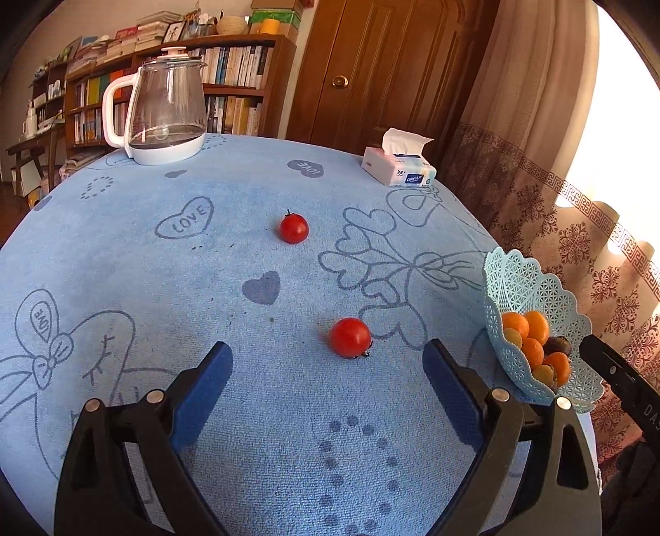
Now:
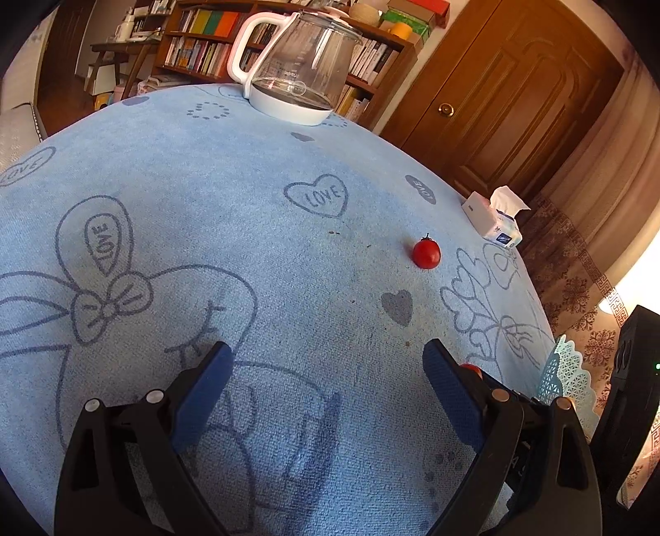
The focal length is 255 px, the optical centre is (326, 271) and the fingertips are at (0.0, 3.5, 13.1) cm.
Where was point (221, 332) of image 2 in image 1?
[113, 354]
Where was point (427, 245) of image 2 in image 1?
[290, 221]
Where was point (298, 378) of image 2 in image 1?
[168, 373]
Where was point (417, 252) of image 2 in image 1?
[283, 231]
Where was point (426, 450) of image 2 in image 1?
[314, 420]
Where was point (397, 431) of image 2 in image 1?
[269, 404]
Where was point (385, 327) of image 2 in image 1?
[245, 311]
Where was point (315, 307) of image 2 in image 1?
[178, 314]
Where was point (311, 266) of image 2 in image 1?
[174, 283]
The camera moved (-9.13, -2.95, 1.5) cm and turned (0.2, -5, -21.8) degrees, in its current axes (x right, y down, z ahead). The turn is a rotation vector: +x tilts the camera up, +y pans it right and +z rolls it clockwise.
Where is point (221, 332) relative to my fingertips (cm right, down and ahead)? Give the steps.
Match in image 1: (113, 354)
Lens distortion: too large to triangulate
Depth by eye ≈ 11.7 cm
Right of the camera ≈ -5.3 cm
Down from the camera ≈ 3.1 cm
From the fingertips = (right, down, depth) - fingertips = (-5.3, 3.1, 11.7) - (0.0, 3.5, 13.1) = (-5.3, -0.4, -1.4) cm
Between the fingers? no
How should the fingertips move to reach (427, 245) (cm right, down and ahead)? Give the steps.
Match in image 1: (290, 221)
Lens distortion: too large to triangulate
Depth by eye ≈ 23.0 cm
Right of the camera ≈ 9.7 cm
Down from the camera ≈ -2.5 cm
From the fingertips = (right, down, depth) - fingertips = (9.7, -2.5, 23.0) - (0.0, 3.5, 13.1) = (9.7, -6.0, 9.9) cm
Between the fingers? no
